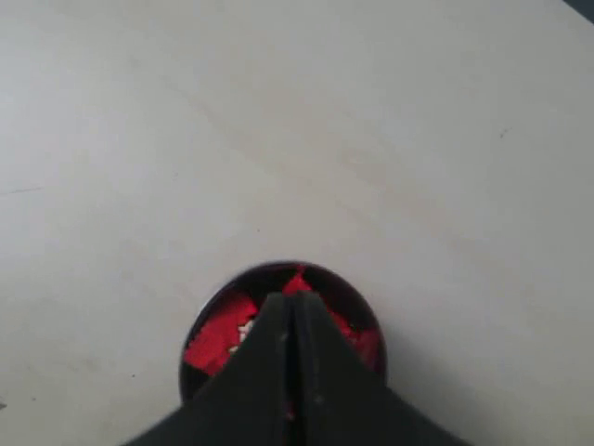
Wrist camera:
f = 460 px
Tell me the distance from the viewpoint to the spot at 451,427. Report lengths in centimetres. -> Looks like 22.1 centimetres.
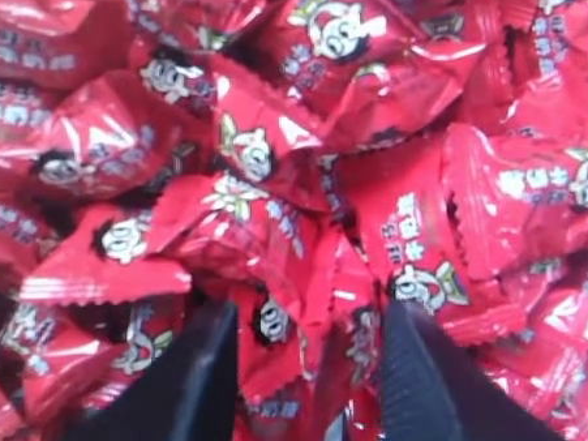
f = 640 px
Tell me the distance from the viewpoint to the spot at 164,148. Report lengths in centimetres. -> Looks like 13.6 centimetres.
